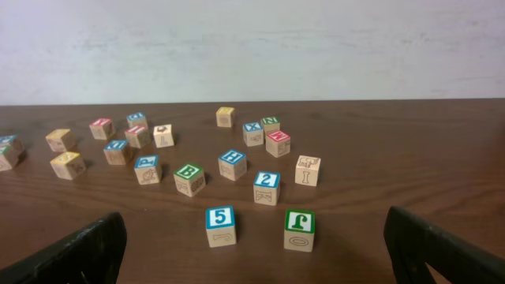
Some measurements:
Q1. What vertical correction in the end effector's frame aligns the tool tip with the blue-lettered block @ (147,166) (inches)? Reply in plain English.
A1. For the arm to point straight at the blue-lettered block @ (147,166), its up/down shift in the gripper's frame is 4.4 in down.

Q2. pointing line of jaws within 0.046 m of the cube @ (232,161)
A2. Nope.

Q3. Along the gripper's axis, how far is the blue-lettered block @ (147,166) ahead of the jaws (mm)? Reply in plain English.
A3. In the gripper's forward direction, the gap from the tips to the blue-lettered block @ (147,166) measures 238 mm.

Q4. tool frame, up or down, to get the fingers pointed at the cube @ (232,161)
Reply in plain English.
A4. For pointing at the cube @ (232,161), the required vertical shift in the gripper frame is down.

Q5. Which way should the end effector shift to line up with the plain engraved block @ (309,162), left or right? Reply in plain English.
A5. With respect to the fingers, the plain engraved block @ (309,162) is located on the right.

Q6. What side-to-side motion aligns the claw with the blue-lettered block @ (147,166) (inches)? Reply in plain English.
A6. Taken left-right from the claw, the blue-lettered block @ (147,166) is located 5.7 in left.

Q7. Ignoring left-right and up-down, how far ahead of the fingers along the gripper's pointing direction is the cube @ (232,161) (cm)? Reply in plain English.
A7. The fingertips would draw level with the cube @ (232,161) after a forward move of 24.4 cm.

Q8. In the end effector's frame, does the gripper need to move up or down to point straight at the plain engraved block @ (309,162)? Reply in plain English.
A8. For pointing at the plain engraved block @ (309,162), the required vertical shift in the tool frame is down.

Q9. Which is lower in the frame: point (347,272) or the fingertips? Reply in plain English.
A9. In the frame, point (347,272) appears lower than the fingertips.

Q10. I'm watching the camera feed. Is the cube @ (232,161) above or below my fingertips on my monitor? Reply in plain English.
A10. In the picture, the cube @ (232,161) is above the fingertips.

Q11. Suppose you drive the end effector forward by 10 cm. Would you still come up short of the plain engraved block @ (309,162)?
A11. Yep.

